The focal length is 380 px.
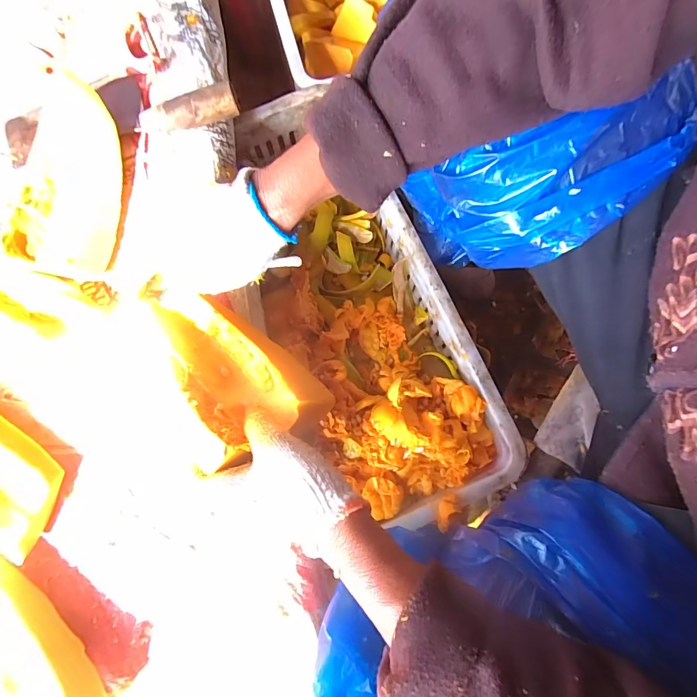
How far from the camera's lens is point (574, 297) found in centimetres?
30.6

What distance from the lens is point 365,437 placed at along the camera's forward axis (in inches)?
16.24

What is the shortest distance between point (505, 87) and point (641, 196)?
13.6 cm

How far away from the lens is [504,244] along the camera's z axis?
0.321 meters

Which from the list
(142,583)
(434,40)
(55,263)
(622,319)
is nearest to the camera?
(434,40)

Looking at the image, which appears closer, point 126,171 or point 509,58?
point 509,58

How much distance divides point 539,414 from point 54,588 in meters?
0.686

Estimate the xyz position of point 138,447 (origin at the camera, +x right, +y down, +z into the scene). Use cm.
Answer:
(-19.4, 9.1, 35.2)

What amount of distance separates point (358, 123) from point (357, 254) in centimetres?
28.8

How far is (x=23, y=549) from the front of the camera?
30.5 cm

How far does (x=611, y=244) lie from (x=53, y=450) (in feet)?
1.626

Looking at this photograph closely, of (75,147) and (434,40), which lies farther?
(75,147)

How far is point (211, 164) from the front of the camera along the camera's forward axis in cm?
40.6

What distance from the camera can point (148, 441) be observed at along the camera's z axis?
1.163ft

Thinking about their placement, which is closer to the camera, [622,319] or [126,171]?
[622,319]

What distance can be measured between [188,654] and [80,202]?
42.5 centimetres

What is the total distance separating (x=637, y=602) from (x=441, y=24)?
0.358 m

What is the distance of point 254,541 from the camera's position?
336mm

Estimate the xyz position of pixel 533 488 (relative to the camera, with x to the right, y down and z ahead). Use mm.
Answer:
(146, 111, 302)

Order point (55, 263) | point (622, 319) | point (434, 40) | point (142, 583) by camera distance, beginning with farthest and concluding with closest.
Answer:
point (55, 263) > point (142, 583) > point (622, 319) > point (434, 40)

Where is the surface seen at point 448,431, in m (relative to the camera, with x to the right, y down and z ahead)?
(0.107, 0.089, 0.410)

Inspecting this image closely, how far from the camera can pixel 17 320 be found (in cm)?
35.1

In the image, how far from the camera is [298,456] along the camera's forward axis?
0.262 m
